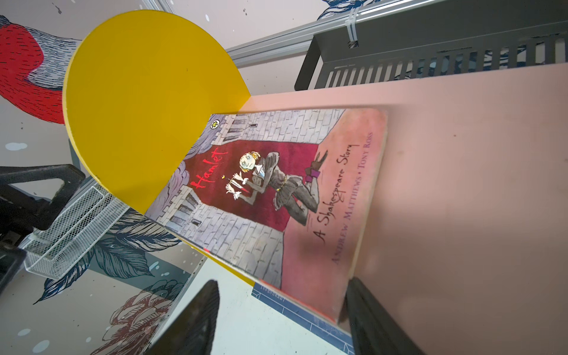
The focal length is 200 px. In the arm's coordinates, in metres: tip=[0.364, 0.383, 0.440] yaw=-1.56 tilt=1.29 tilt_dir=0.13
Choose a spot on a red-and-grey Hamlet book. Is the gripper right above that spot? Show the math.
Red-and-grey Hamlet book: at (270, 197)
Where the gripper would land: (291, 297)
Gap right in the picture ≈ -0.012 m
Gap up in the picture ≈ 0.062 m
Picture right, in the arm's axes = (cos(yaw), sin(yaw)) = (cos(-1.56), sin(-1.56)) = (0.011, -1.000)
Picture up, in the arm's axes = (-sin(yaw), cos(yaw)) = (1.000, 0.011)
Move = gap right × picture right + gap up × picture up = -0.012 × (0.011, -1.000) + 0.062 × (1.000, 0.011) = (0.062, 0.013) m
New position = tip + move = (0.364, 0.383) + (0.062, 0.013) = (0.426, 0.396) m
Length of the move = √(0.062² + 0.013²) = 0.063 m
Lined up (within 0.02 m)? 0.063 ≥ 0.02, so no
